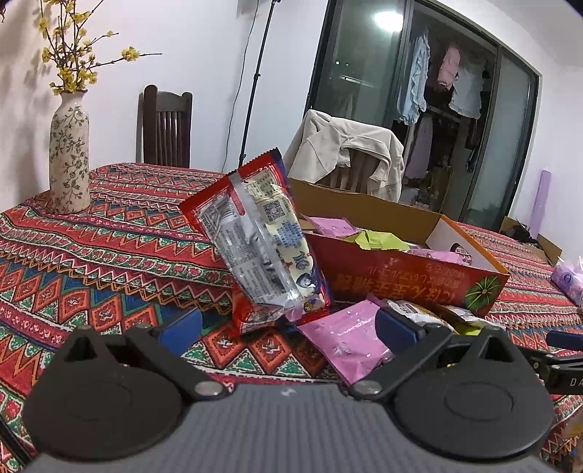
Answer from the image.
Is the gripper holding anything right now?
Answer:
No, the gripper's jaws look open and empty.
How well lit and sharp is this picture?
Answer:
Brightly lit and mostly sharp
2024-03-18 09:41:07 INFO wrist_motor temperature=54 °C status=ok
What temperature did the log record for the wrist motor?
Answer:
54 °C
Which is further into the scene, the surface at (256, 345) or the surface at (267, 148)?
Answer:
The surface at (267, 148) sits farther back.
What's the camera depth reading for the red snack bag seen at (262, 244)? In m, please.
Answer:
The camera is 0.22 m from the red snack bag seen at (262, 244).
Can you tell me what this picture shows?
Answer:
A dark gripper reaches over a table with a red patterned cloth, where a shiny snack bag, a pink packet and other items sit around an open brown box, with a vase of yellow flowers and a wardrobe of hanging clothes behind.
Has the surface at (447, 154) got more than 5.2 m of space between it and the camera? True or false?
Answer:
false
